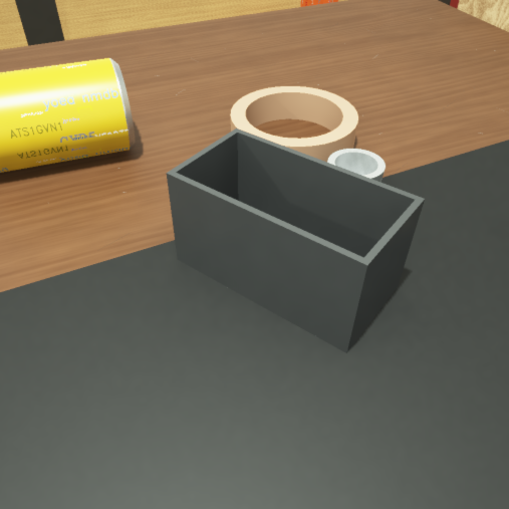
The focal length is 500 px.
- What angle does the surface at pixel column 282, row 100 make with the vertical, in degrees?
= 0
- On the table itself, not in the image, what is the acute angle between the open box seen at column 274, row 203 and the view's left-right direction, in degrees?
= 36
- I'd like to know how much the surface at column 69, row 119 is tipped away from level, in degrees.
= 72
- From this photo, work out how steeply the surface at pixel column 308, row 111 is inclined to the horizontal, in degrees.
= 90
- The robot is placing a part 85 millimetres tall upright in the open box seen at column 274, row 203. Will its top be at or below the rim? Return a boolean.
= false
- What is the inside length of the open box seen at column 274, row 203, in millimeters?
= 109
